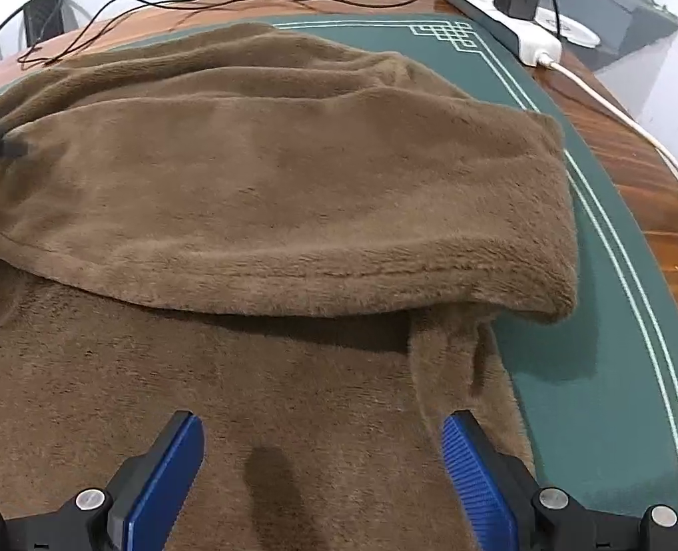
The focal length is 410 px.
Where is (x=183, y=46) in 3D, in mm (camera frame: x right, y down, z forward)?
(-128, -197, 290)

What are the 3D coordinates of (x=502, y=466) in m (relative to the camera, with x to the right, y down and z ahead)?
(0.038, 0.043, 0.081)

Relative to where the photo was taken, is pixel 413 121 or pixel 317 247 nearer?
pixel 317 247

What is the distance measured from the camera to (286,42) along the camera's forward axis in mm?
280

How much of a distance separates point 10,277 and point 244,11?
1.487 feet

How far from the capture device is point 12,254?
6.93 inches

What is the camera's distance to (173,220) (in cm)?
18.1

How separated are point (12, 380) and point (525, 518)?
20.4 centimetres

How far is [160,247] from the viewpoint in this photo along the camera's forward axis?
169mm

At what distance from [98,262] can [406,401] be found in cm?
14.8

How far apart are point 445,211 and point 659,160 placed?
0.290 metres

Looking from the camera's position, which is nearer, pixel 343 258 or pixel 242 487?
pixel 242 487

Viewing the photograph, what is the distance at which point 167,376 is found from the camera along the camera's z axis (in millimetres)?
146

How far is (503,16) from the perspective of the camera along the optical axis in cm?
38.1

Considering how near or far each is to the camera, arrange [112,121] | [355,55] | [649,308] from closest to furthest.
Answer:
[649,308]
[112,121]
[355,55]

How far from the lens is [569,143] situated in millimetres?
269

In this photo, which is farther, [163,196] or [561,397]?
[163,196]

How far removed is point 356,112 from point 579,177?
0.529 ft

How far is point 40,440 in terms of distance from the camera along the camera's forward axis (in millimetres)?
127

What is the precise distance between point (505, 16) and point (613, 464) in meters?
0.461

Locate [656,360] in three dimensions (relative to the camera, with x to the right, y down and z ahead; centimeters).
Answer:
(16.6, 4.0, 16.3)

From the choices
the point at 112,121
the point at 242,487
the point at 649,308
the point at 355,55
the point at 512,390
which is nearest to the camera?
the point at 242,487

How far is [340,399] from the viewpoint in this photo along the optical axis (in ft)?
0.469
